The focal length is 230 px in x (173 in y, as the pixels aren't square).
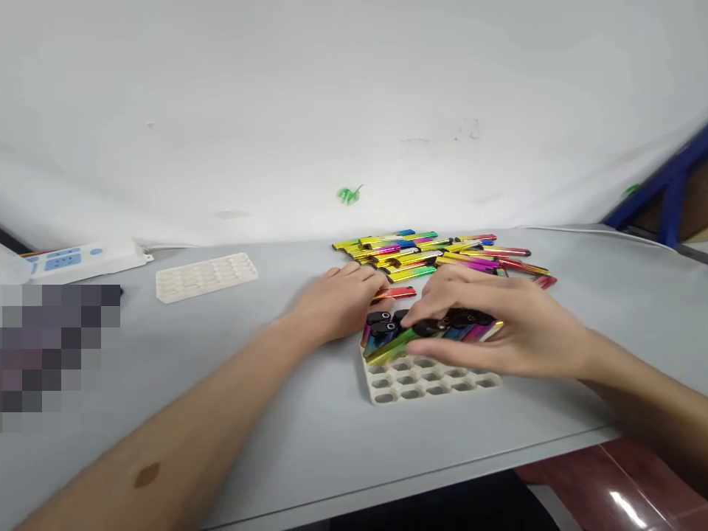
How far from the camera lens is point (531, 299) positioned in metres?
0.128

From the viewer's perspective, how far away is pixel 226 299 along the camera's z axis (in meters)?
0.297

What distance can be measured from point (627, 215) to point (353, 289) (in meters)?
0.712

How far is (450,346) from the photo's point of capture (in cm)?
13.8

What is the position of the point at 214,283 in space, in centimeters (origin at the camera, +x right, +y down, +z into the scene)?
(-18.6, 3.3, 31.2)

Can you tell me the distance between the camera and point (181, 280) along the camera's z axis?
1.029 feet

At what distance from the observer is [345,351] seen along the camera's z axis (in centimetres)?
24.0

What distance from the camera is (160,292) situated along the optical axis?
0.293m

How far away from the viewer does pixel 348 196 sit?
0.389 metres

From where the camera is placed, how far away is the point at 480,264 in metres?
0.358

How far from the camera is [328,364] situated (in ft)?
0.758

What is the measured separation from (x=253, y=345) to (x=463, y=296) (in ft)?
0.581

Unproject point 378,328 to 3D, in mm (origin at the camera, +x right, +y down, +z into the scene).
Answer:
(19, 65, 182)

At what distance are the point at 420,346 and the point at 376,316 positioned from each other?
2.24 inches

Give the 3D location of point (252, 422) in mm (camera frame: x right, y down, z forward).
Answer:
(-70, 143, 162)
